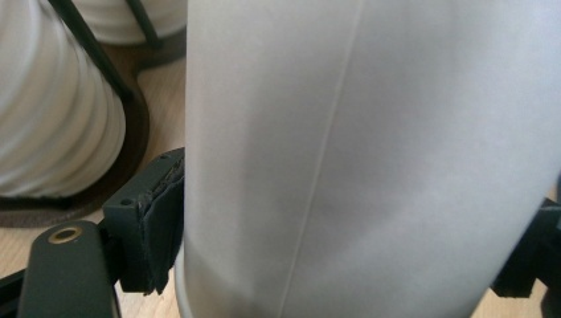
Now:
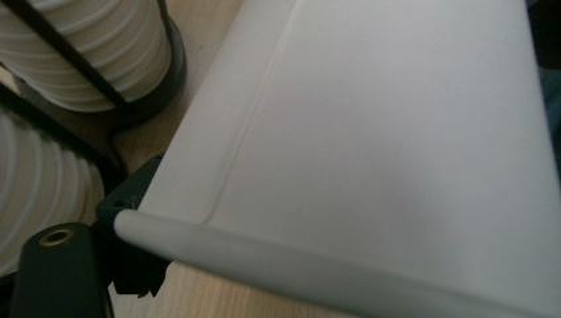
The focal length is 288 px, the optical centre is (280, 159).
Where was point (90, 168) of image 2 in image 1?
[114, 96]
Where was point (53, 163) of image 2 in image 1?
[77, 69]
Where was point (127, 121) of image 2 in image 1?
[155, 56]
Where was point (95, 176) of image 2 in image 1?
[118, 107]
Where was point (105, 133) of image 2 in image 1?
[130, 66]
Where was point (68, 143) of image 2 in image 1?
[93, 55]
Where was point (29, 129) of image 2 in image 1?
[54, 20]
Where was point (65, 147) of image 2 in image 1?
[90, 60]
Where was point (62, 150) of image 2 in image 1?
[87, 61]
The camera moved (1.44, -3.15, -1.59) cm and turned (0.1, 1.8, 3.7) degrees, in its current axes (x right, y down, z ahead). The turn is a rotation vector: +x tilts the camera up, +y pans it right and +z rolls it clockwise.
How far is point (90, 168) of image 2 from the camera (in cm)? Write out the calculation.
Same point in image 1: (114, 96)
Lens distortion: small
With the camera's turn undone = (114, 96) rotated by (-0.1, -1.8, -3.7) degrees = (98, 107)
Disparity in y = 107 - 168 = -61 px
Pixels from centre = 107 - 159 = -52 px
Depth = (focal length * move down - pixels from centre * move ahead) / disparity = (288 * (-3.15) - (-52) * (-1.59)) / (-61) = (-907.2 - 82.68) / (-61) = -989.88 / (-61) = 16.2 cm
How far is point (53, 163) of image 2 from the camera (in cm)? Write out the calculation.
Same point in image 1: (77, 69)
Lens distortion: small
With the camera's turn undone = (77, 69) rotated by (-0.1, -1.8, -3.7) degrees = (58, 81)
Disparity in y = 81 - 163 = -82 px
Pixels from centre = 81 - 159 = -78 px
Depth = (focal length * move down - pixels from centre * move ahead) / disparity = (288 * (-3.15) - (-78) * (-1.59)) / (-82) = (-907.2 - 124.02) / (-82) = -1031.22 / (-82) = 12.6 cm
